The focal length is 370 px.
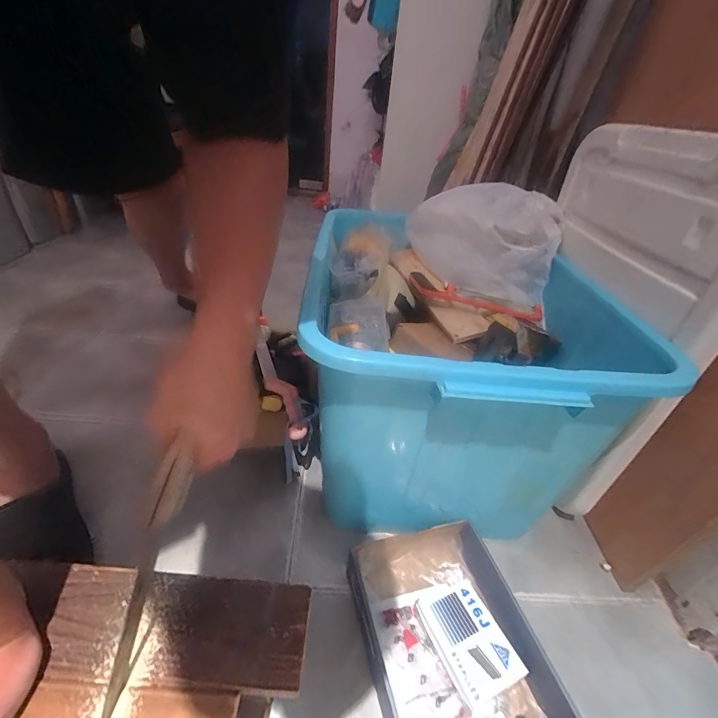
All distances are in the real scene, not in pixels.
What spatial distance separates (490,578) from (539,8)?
37.70 inches

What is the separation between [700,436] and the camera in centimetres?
45.9

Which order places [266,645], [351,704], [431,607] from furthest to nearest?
[431,607] → [351,704] → [266,645]

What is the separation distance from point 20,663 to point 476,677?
44.4cm

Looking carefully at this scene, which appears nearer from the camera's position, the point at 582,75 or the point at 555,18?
the point at 555,18

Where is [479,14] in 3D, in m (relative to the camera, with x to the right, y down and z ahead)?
(0.302, -0.864, 0.926)

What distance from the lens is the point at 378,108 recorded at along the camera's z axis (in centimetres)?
140.6

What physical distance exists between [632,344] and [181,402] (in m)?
0.539

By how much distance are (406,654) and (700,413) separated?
0.470 m

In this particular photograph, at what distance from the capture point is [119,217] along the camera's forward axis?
5.295 ft

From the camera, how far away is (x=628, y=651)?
0.496 meters

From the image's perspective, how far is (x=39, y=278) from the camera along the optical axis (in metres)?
1.349

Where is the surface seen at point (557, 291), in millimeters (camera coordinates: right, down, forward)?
(350, -119, 651)

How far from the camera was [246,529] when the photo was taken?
60.3 centimetres

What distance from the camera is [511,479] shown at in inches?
19.89

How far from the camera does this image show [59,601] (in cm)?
33.3

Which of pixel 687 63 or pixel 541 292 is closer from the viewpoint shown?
pixel 687 63

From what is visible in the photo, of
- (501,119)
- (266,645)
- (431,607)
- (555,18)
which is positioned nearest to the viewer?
(266,645)

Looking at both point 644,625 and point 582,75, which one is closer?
point 644,625

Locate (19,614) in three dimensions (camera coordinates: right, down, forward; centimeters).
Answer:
(-26.9, 20.2, 29.3)

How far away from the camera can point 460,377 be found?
36.2 centimetres

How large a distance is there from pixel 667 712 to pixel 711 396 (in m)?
0.381

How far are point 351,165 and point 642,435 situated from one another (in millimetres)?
2138
